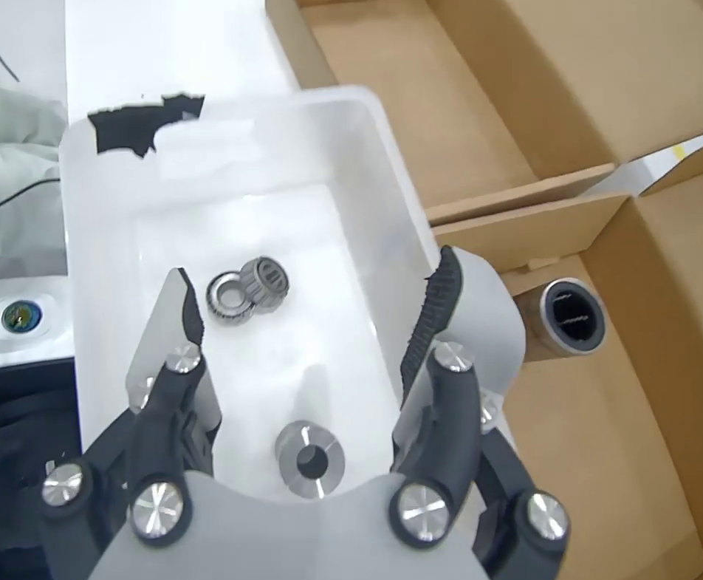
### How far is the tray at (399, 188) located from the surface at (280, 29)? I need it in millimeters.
about 255 millimeters

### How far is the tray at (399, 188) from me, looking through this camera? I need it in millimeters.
about 215 millimeters

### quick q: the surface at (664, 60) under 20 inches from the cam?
yes

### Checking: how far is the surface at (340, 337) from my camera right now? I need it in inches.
about 10.8 inches

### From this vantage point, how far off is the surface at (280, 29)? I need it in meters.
about 0.332 meters

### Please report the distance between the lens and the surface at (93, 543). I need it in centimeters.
about 5.9 centimeters

